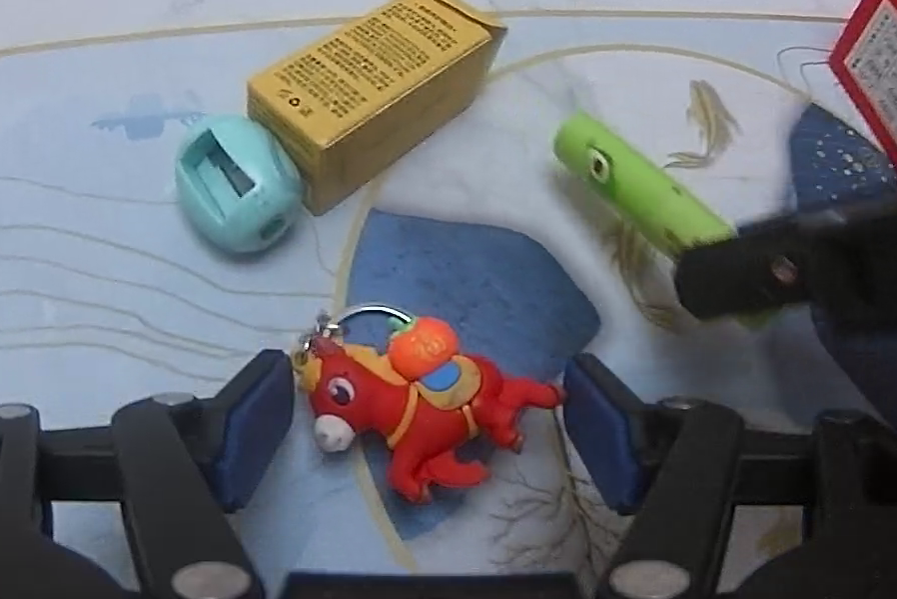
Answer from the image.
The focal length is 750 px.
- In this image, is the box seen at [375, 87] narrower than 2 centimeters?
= No.
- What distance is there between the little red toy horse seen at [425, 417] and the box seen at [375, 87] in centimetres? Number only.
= 9.3
